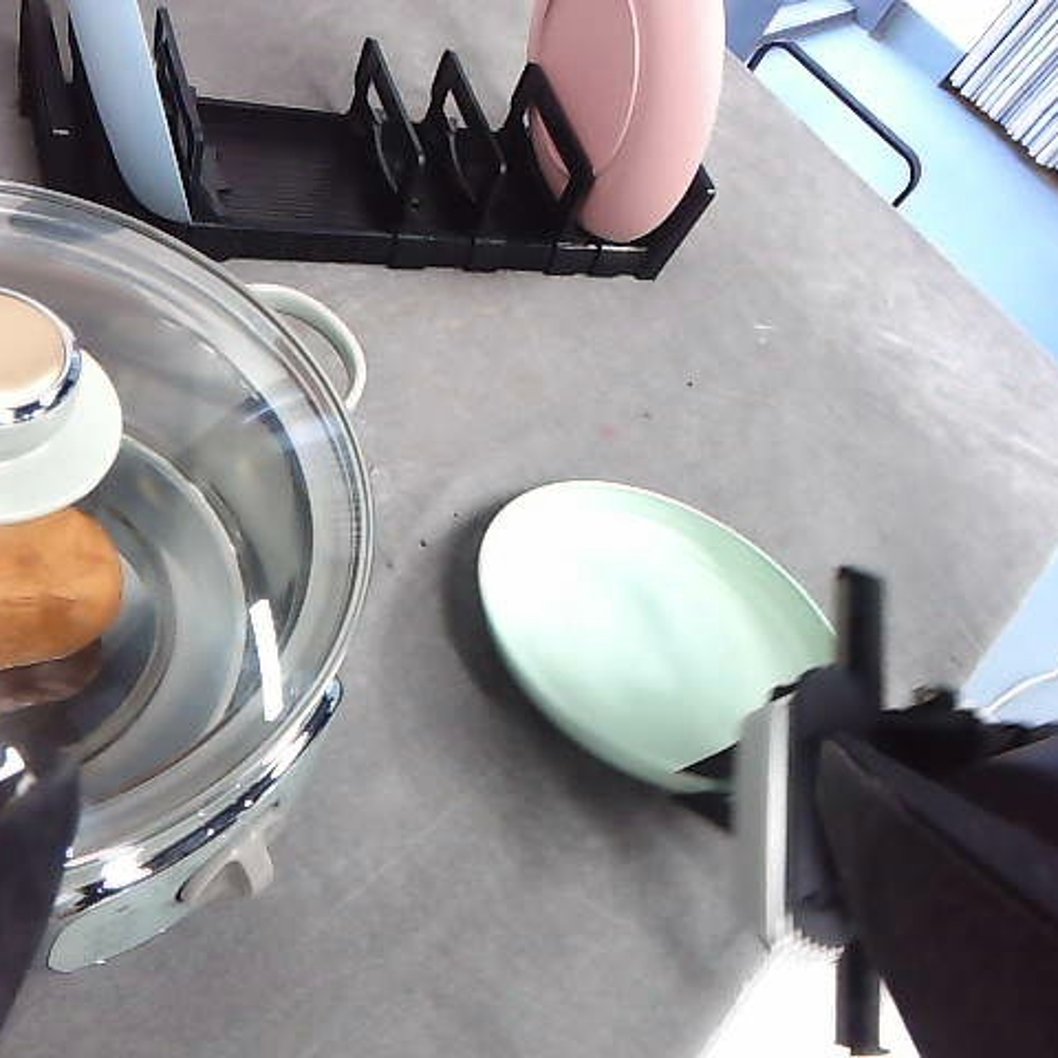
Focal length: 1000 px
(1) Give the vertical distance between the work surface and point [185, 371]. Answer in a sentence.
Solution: Relative to the work surface, the height of point [185, 371] is 101 mm.
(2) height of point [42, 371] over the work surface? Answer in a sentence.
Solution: Point [42, 371] is 194 mm above the work surface.
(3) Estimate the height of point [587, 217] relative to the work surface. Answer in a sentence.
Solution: Measured up from the work surface, point [587, 217] is at 46 mm.
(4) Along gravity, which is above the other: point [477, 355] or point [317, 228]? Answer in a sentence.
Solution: The one that's higher is point [317, 228].
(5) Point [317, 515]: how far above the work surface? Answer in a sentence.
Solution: Point [317, 515] is 125 mm above the work surface.
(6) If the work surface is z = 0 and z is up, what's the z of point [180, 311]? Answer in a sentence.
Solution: Relative to the work surface, the height of point [180, 311] is 124 mm.
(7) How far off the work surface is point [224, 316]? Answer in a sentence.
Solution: Relative to the work surface, the height of point [224, 316] is 129 mm.
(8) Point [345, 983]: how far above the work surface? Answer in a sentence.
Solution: Point [345, 983] is 0 mm above the work surface.
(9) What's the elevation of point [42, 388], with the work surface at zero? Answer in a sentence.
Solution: Point [42, 388] is 194 mm above the work surface.
